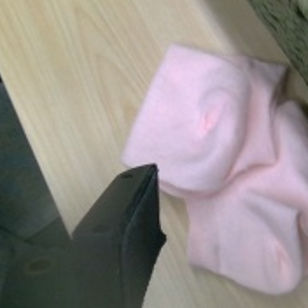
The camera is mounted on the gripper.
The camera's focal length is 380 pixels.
What's the camera's distance to the spot at pixel (95,4)?
Along the camera's viewing axis, the spot at pixel (95,4) is 0.273 m out.

Work out how far the spot at pixel (18,8) is from the camera's viewpoint.
By my estimate, the spot at pixel (18,8) is 0.297 m from the camera.

Could you work out the distance between the spot at pixel (95,4) and the spot at pixel (118,97)?
The actual distance between the spot at pixel (95,4) and the spot at pixel (118,97) is close to 0.070 m.

depth from camera for the spot at pixel (207,69)
Seen from the camera, the spot at pixel (207,69) lies at a depth of 0.233 m.

Can you tell how far the spot at pixel (118,97) is from the camera?
The distance from the camera to the spot at pixel (118,97) comes out to 0.255 m.

the depth at the spot at pixel (289,162)?
The photo places the spot at pixel (289,162) at a depth of 0.206 m.

From where this photo was taken, how far away is the spot at pixel (251,35)?
The distance from the camera to the spot at pixel (251,35) comes out to 0.226 m.

